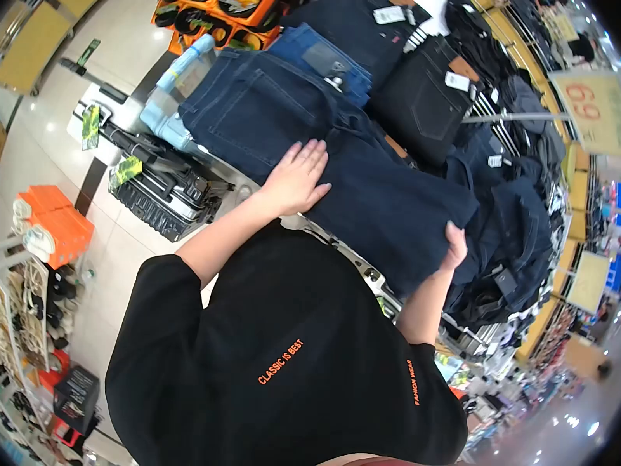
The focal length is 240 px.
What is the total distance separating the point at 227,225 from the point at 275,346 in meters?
0.244

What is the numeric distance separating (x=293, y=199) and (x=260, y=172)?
0.090 m

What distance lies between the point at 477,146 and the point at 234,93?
2.577 feet

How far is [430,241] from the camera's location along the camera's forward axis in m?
0.293

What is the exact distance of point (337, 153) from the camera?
46.0 centimetres

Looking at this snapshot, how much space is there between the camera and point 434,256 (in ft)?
0.950

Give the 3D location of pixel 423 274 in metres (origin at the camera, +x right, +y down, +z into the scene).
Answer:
(0.151, 0.055, 0.293)

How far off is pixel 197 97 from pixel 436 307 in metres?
0.622

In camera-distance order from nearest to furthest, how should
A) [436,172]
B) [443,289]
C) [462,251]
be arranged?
[462,251]
[443,289]
[436,172]

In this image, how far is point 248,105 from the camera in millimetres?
384

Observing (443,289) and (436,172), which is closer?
(443,289)

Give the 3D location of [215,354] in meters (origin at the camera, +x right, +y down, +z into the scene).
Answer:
(-0.077, 0.100, 0.167)

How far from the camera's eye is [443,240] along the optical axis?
291 millimetres

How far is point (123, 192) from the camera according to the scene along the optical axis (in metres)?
0.662

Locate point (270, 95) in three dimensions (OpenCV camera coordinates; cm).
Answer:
(-7.0, -25.2, 38.3)

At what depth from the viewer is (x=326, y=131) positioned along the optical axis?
0.460 meters

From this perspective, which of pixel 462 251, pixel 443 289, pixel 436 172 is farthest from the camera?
pixel 436 172

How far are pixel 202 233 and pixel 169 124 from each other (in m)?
0.547

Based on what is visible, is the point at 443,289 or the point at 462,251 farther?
the point at 443,289

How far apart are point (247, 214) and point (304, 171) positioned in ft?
0.461

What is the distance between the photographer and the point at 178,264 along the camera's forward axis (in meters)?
0.317

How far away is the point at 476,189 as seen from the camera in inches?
22.78

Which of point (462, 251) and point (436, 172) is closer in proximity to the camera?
point (462, 251)
